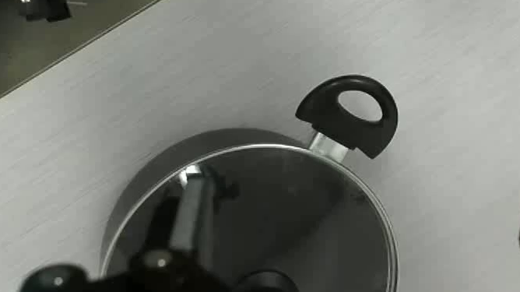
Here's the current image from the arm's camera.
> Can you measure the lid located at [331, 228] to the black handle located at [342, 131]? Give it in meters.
roughly 0.081 m
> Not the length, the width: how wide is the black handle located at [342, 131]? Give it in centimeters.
I'd estimate 7.4 cm.
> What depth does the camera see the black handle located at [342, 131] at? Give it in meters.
I'd estimate 0.444 m.
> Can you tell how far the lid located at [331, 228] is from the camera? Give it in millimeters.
Around 465 mm.
